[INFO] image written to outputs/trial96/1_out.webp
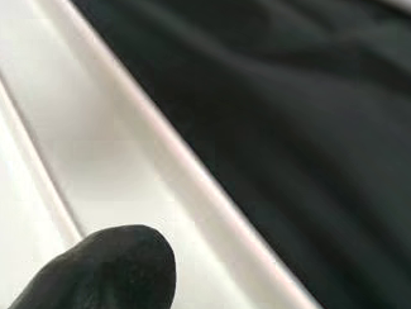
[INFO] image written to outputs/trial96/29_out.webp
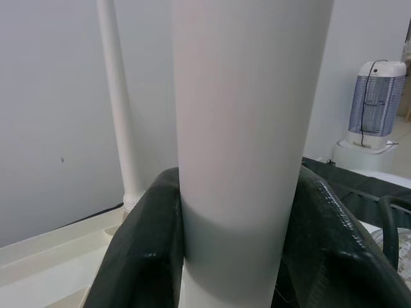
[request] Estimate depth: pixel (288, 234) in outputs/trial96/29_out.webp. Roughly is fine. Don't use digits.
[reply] seventy-six millimetres
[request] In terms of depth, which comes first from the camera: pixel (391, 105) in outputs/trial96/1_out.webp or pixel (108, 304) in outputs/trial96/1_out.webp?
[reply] pixel (108, 304) in outputs/trial96/1_out.webp
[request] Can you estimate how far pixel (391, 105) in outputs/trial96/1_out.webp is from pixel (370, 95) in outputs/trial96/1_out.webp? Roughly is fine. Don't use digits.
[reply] sixteen millimetres
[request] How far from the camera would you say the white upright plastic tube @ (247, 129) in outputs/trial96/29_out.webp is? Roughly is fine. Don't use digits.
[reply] fifty-seven millimetres
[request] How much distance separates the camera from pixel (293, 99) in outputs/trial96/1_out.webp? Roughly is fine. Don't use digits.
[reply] three hundred six millimetres
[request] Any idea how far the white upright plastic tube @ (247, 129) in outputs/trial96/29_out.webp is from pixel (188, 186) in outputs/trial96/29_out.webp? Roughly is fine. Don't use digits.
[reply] twenty-two millimetres
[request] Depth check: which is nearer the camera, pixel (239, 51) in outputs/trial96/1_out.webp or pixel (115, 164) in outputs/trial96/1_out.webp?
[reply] pixel (115, 164) in outputs/trial96/1_out.webp
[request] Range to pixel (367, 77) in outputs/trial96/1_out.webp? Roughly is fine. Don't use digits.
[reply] three hundred twenty-six millimetres
